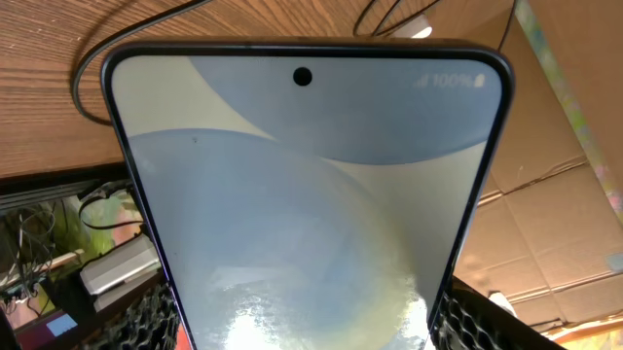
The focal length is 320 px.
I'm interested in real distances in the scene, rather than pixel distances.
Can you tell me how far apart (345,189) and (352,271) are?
0.025 meters

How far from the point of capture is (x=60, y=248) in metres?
1.288

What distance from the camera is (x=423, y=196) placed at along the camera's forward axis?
67mm

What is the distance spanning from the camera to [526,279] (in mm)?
897

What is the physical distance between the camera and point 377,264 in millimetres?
78

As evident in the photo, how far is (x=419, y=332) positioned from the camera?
91mm

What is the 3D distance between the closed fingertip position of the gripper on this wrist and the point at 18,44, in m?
0.225

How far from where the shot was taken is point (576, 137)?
809 millimetres

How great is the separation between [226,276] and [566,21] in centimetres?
85.8

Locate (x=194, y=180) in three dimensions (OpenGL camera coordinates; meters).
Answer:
(-0.025, -0.001, -0.067)

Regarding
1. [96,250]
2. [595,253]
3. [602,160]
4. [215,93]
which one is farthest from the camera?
[96,250]

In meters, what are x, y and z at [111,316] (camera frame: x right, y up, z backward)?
(-0.042, -0.029, -0.065)

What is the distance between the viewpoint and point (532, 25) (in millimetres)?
779

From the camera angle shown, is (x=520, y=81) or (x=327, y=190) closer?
(x=327, y=190)

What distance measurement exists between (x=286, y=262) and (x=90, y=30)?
0.217m

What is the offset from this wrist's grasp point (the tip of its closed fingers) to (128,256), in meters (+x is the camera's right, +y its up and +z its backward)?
(-0.314, -0.104, -0.441)

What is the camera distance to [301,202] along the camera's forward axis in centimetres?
6.9

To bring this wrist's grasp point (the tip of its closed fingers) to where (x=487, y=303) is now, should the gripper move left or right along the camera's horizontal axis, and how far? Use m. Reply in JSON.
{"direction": "right", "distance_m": 0.041}

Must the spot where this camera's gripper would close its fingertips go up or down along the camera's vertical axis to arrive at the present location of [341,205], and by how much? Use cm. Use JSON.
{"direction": "up", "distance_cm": 2.7}

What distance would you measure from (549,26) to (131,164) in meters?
0.919

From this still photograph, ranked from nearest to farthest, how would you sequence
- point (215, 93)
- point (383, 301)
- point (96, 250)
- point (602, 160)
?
point (215, 93) < point (383, 301) < point (602, 160) < point (96, 250)

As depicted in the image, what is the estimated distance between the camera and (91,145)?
0.365 m

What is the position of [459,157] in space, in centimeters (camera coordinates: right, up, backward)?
(2.9, 0.3, -6.2)

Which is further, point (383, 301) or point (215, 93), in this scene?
point (383, 301)

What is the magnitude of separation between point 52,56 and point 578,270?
115.5cm

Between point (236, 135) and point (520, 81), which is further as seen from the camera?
point (520, 81)

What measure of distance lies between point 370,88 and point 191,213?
0.155ft
